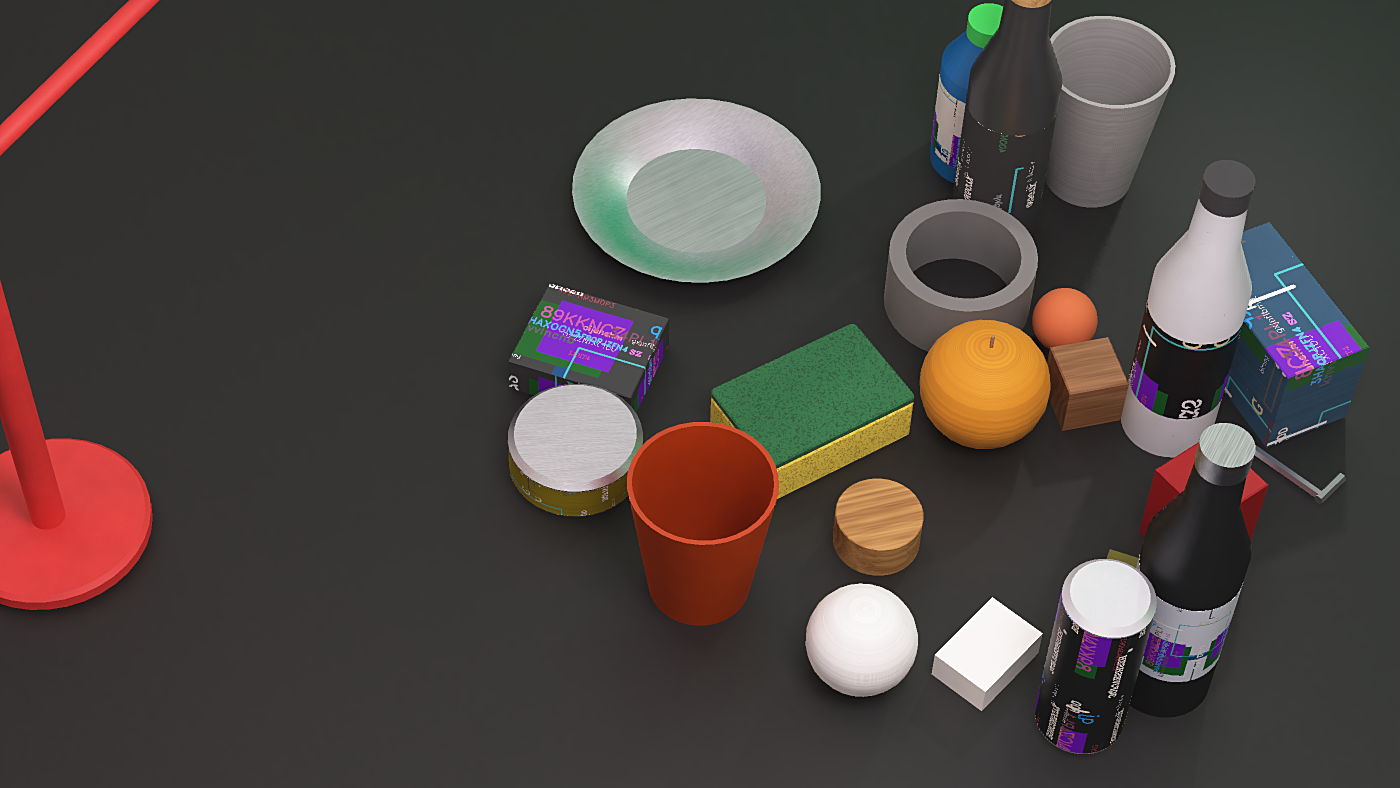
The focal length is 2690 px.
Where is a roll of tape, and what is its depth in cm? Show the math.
Location: (957, 240)
Edges: (887, 268), (1033, 285)
Size in the image = sqrt((1033 - 887)^2 + (285 - 268)^2) = 147 px
True size: about 9.6 cm
Depth = focal length * true size / size in the image = 2690 * 9.6 / 147 = 175.7 cm
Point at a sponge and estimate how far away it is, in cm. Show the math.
Location: (818, 406)
Edges: (785, 354), (840, 466)
Size in the image = sqrt((840 - 785)^2 + (466 - 354)^2) = 125 px
True size: about 8.0 cm
Depth = focal length * true size / size in the image = 2690 * 8.0 / 125 = 172.2 cm
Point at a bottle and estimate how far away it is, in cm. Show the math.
Location: (1192, 320)
Edges: (1148, 296), (1243, 320)
Size in the image = sqrt((1243 - 1148)^2 + (320 - 296)^2) = 98 px
True size: about 5.9 cm
Depth = focal length * true size / size in the image = 2690 * 5.9 / 98 = 161.9 cm
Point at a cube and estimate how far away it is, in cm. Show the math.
Location: (1086, 383)
Edges: (1080, 342), (1095, 424)
Size in the image = sqrt((1095 - 1080)^2 + (424 - 342)^2) = 83 px
True size: about 5.4 cm
Depth = focal length * true size / size in the image = 2690 * 5.4 / 83 = 175.0 cm
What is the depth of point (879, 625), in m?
1.57
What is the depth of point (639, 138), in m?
1.88
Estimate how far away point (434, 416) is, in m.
1.74
